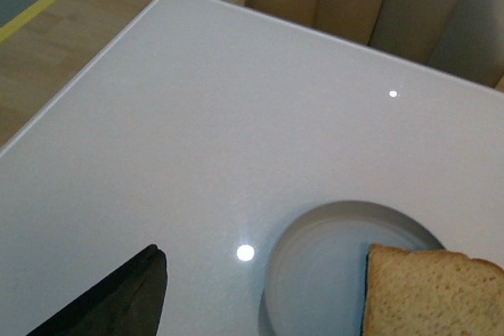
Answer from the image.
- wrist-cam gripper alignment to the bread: 10.8 cm to the right, 23.5 cm down.
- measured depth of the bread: 39.4 cm.
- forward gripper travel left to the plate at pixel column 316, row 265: 25.7 cm.
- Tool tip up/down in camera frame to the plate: Down.
